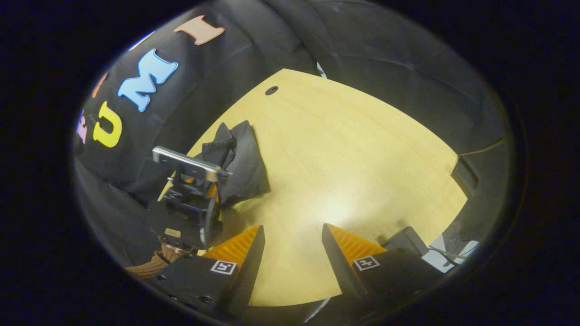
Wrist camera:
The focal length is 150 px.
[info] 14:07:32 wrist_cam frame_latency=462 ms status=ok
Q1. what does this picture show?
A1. a gripper with orange-lined fingers held over a light wooden table that has a black cloth and a dark device on its left side.

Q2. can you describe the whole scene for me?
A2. it's a fisheye view of a pale wooden table with dark fabric hanging around it and big colourful letters on the fabric at the upper left. a bunched-up black cloth lies on the left side of the table, next to a dark device with a silvery bar on top. two gripper fingers with orange ridged insides and small square markers reach in from the bottom.

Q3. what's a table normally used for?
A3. it's for putting things on while you work or eat.

Q4. How far is the pale yellow wood-grain table near (353, 154) to point (295, 62)?
A4. 727 millimeters

Q5. Depth estimate for point (286, 91), please.
A5. 424 millimeters

Q6. With point (389, 220) as zero, what's the depth of the pale yellow wood-grain table near (353, 154)?
A6. 72 millimeters

Q7. Find how much deeper point (295, 62) is than point (304, 252) in this image.
A7. 401 millimeters

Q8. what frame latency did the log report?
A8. it reported 462 ms.

